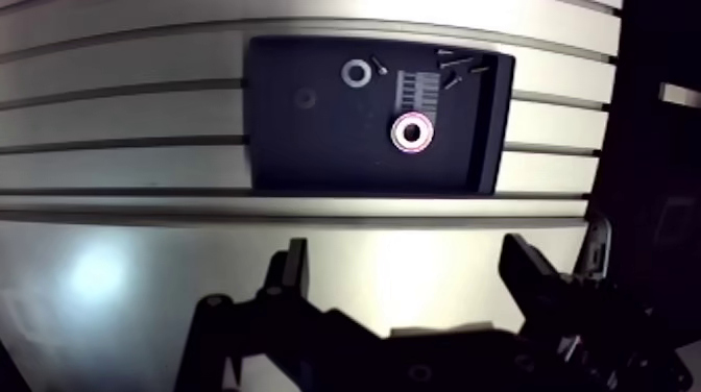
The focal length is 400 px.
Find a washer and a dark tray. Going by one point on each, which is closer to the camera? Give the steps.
Washer: at (354, 63), depth ≈ 30.5 cm
Dark tray: at (322, 150), depth ≈ 33.8 cm
Comparison: 30.5 < 33.8
Answer: washer
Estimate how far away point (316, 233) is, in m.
0.370
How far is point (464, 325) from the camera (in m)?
0.427
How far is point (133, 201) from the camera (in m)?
0.361
